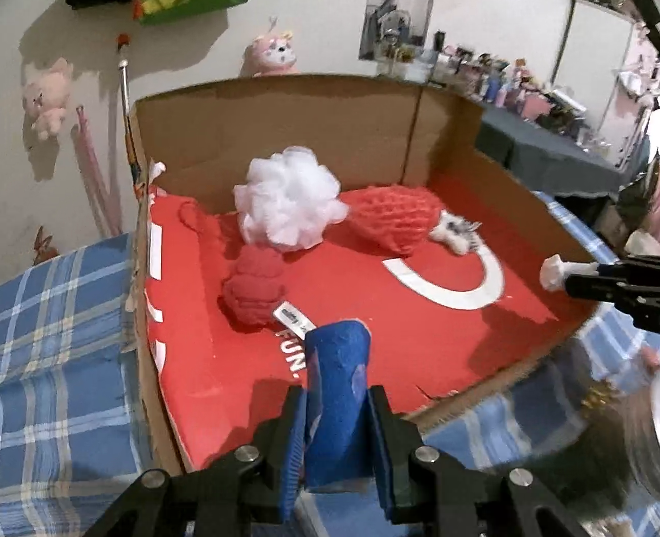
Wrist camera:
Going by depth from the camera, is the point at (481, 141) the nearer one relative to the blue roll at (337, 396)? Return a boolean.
False
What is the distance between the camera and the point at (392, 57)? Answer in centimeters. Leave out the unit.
101.0
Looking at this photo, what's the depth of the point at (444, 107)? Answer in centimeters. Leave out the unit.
32.0
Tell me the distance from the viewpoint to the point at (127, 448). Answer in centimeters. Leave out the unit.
13.8
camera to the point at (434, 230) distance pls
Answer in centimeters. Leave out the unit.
30.8
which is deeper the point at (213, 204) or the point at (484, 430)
point at (213, 204)
